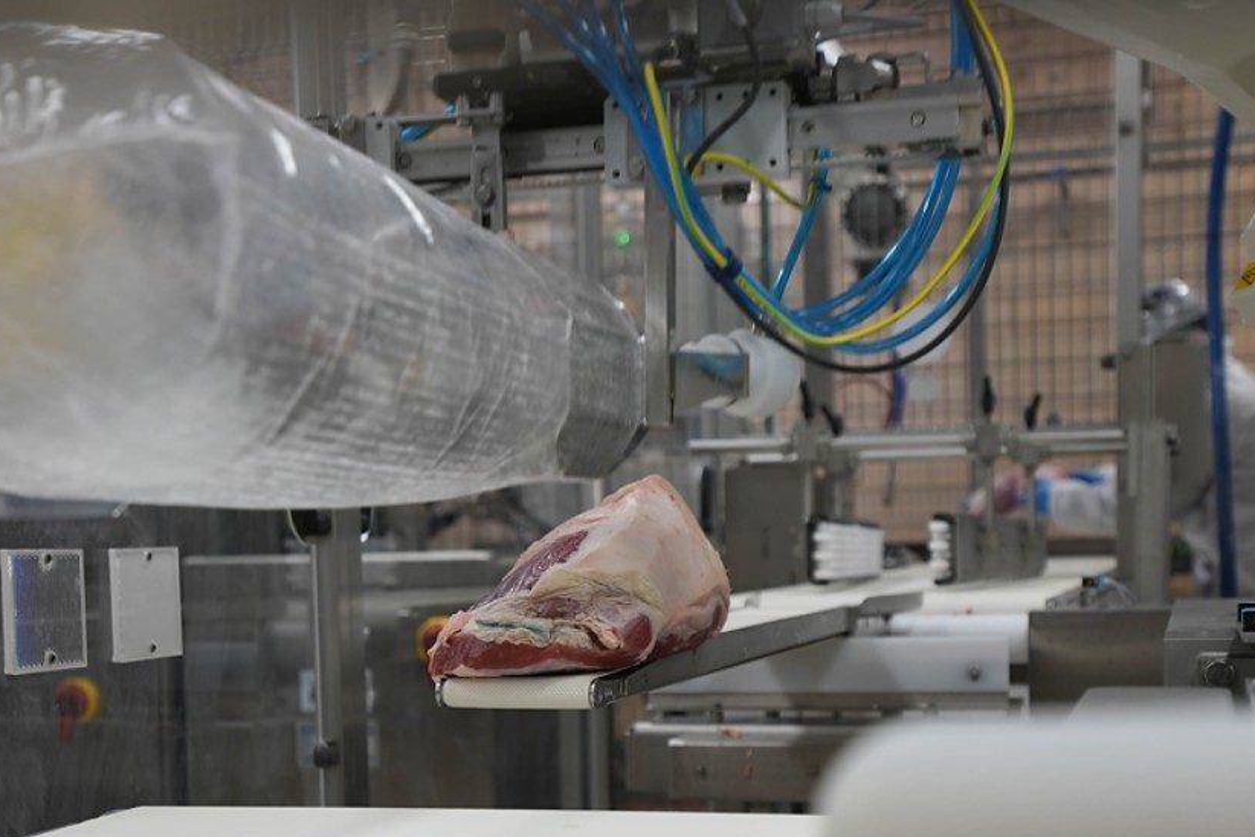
In reality, the metal plate on wall @ column 43, row 610 is 0.11 metres wide.
In the real world, the longest dimension of the metal plate on wall @ column 43, row 610 is about 0.16 metres.
Measured from the camera, the metal plate on wall @ column 43, row 610 is 3.07 metres away.
Measured in 3D, the distance from the piece of raw meat @ column 596, row 594 to the metal plate on wall @ column 43, row 610 is 0.84 metres.
